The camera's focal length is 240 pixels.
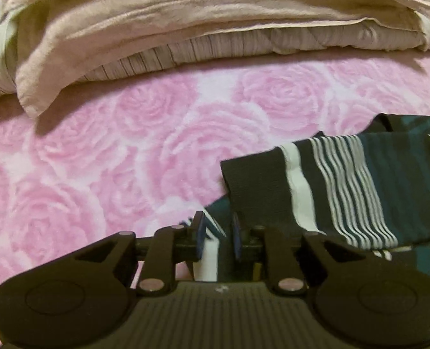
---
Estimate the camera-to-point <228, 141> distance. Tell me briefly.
Roughly 23.8 cm from the viewpoint.
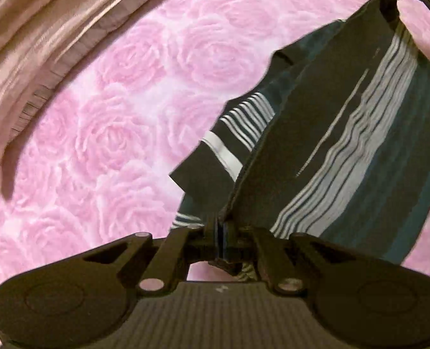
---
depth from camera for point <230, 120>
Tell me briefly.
It's roughly 30.3 cm from the lens.
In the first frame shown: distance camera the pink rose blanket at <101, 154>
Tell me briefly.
Approximately 23.2 cm.
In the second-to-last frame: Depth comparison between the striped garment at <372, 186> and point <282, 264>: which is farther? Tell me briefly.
The striped garment at <372, 186>, by depth.
